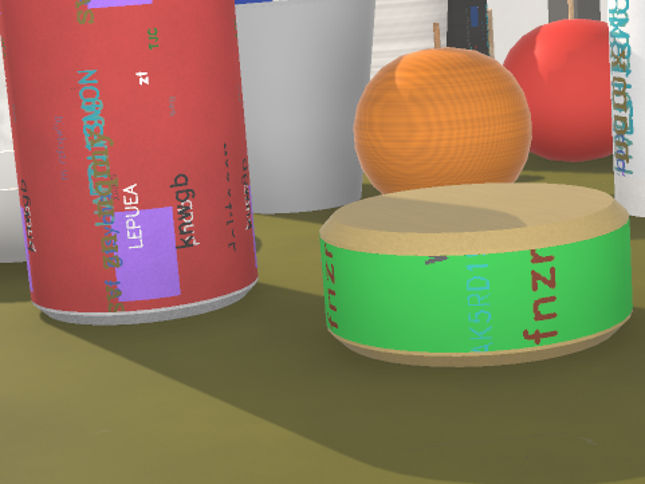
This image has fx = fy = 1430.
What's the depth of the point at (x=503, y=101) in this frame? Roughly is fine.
~22 inches

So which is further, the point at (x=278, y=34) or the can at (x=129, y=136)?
The point at (x=278, y=34)

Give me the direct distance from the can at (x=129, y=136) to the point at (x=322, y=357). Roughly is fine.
~4 inches

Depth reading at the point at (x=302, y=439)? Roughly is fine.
~13 inches

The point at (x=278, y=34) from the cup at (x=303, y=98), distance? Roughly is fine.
~1 inch

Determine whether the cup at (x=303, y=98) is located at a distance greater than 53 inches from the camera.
Nope

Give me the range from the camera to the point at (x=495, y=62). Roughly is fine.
~22 inches

